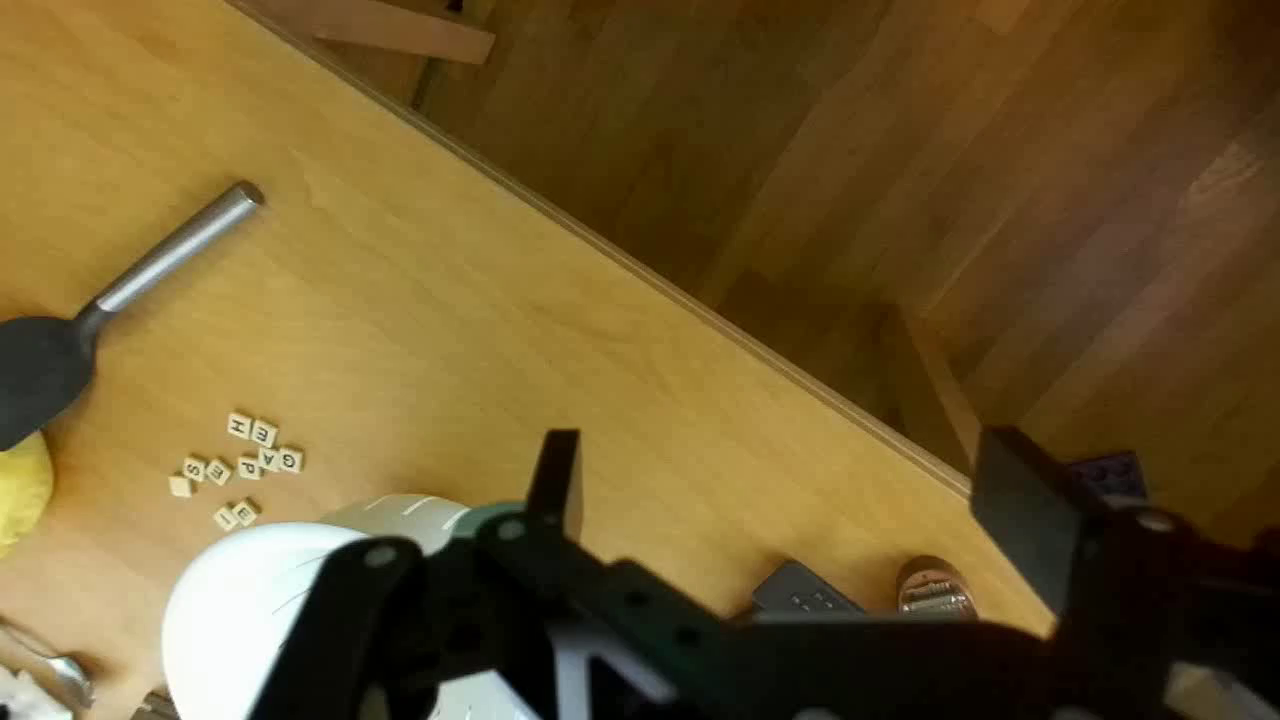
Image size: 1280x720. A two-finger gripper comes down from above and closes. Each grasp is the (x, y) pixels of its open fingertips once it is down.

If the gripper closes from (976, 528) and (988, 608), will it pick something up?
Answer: No

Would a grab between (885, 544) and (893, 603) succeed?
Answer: No

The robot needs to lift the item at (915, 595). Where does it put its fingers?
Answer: [[872, 588], [994, 589]]

